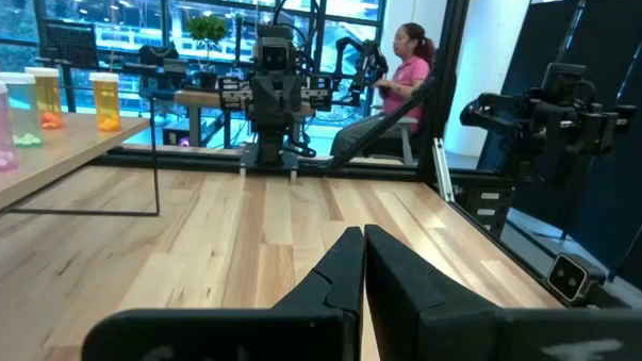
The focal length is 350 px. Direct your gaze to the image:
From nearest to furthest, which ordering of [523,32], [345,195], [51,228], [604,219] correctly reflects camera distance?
[51,228], [345,195], [604,219], [523,32]

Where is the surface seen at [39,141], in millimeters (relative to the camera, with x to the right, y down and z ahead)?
(-254, -36, 315)

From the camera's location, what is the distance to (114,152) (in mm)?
735

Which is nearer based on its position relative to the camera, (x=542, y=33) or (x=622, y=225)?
(x=622, y=225)

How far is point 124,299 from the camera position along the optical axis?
0.346 m

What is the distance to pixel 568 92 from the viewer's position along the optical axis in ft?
2.380

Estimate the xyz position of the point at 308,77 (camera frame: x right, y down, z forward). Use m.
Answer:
(-0.022, -0.177, 0.591)

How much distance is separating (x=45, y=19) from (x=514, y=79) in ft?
15.752

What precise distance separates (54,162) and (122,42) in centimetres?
422.8

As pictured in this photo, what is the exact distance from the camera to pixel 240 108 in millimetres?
575

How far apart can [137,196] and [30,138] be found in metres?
0.284

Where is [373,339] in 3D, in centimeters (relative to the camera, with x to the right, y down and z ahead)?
(5.0, 15.1, 32.5)

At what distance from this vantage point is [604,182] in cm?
243.4

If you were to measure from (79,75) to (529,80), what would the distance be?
15.105ft

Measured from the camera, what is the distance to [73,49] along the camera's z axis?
3667 millimetres

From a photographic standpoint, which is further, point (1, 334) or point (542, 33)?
point (542, 33)

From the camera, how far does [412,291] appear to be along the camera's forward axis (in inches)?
2.51

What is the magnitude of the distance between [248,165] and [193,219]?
0.733 feet

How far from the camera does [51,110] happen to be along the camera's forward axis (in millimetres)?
370

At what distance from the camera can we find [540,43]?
10.049ft

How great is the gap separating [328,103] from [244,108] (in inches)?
5.63

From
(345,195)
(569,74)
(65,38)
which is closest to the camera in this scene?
(345,195)

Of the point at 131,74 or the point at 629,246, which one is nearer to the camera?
the point at 629,246
